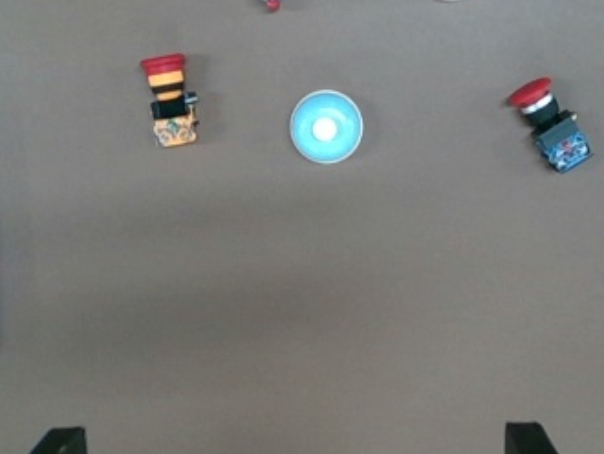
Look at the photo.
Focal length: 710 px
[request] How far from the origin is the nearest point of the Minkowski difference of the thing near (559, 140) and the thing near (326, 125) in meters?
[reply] 0.125
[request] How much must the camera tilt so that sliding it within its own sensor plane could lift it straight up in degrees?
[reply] 77
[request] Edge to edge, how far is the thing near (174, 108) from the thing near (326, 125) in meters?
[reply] 0.080
